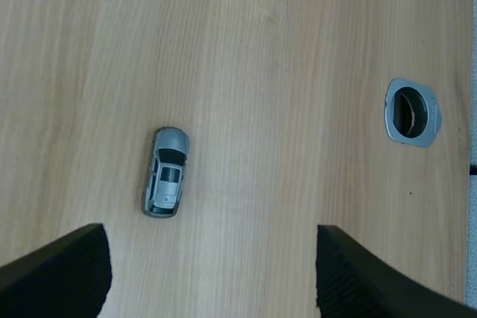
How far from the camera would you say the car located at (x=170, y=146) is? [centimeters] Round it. Around 28cm.
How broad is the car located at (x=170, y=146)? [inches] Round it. Close to 1in.
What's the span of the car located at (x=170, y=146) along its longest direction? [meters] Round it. around 0.07m
